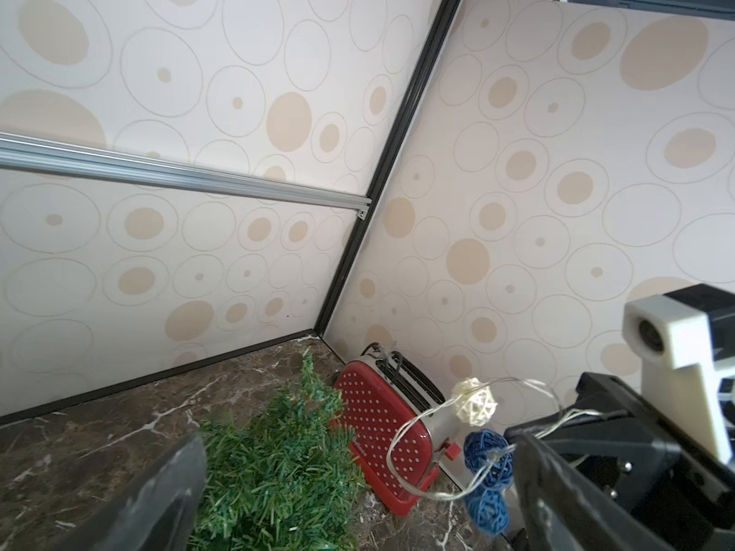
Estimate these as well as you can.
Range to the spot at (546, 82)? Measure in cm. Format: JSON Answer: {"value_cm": 63.1}
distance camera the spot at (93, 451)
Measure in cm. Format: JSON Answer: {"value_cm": 49.2}
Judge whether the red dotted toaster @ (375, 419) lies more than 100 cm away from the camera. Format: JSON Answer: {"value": false}
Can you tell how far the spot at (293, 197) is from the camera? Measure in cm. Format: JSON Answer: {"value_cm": 67.0}
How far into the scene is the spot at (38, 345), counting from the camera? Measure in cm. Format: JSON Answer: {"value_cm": 49.2}
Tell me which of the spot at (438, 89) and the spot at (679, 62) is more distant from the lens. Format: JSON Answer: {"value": "spot at (438, 89)"}
